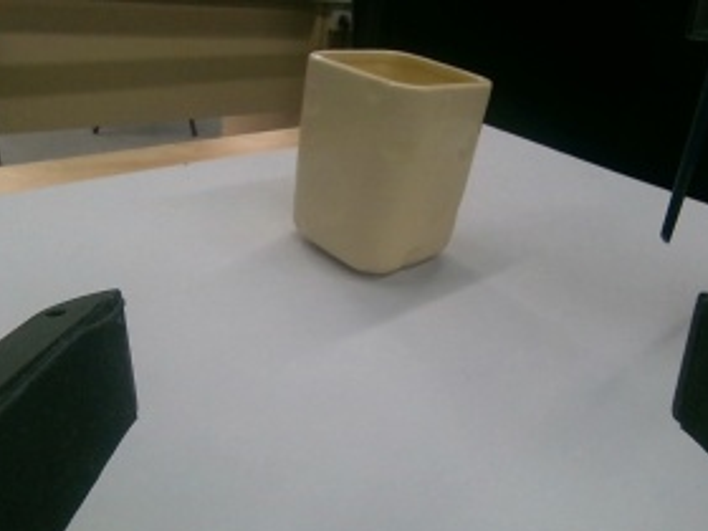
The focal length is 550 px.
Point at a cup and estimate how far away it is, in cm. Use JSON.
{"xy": [388, 158], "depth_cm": 28.0}
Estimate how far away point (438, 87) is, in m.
0.268
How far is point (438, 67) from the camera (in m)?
0.330
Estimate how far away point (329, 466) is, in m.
0.209
